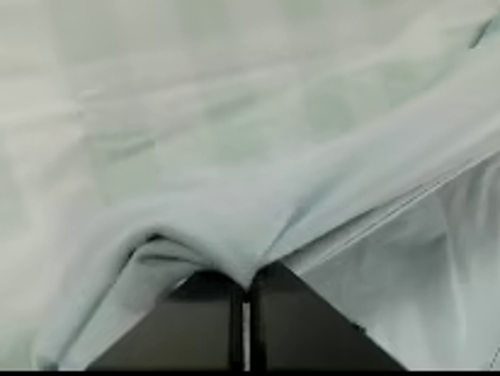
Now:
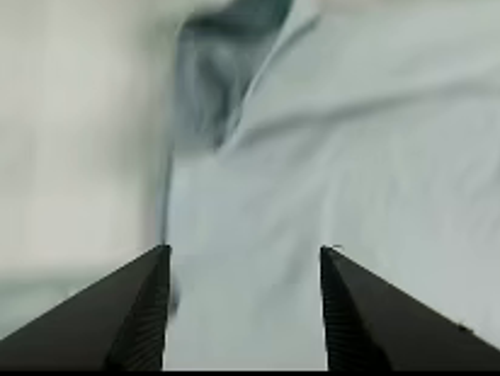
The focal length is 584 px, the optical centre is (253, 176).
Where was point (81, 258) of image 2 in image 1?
out of view
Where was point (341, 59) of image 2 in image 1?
[92, 186]
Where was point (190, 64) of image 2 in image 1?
out of view
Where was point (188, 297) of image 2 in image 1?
out of view
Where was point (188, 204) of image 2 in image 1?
out of view
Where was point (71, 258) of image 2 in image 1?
out of view
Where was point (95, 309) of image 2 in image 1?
on the gripper
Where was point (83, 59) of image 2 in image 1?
out of view
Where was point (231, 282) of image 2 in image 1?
out of view
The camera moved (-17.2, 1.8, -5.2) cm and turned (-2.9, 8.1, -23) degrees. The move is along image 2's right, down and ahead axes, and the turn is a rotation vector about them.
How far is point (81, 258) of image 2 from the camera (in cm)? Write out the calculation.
Match in image 1: out of view, so can't triangulate
Estimated depth ≈ 27.8 cm
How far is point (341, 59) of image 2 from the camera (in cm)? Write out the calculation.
Match in image 1: (92, 186)
Lens distortion: small
With the camera's turn undone = (92, 186) rotated by (2.9, -8.1, 23) degrees = (16, 73)
Disparity in x = 16 − 341 = -325 px
Pixels from centre = 16 − 253 = -237 px
Depth = (focal length × move right − pixels from centre × move ahead) / disparity = (584 × (-17.2) − (-237) × (-5.2)) / (-325) = (-10044.8 − 1232.4) / (-325) = -11277.2 / (-325) = 34.7 cm
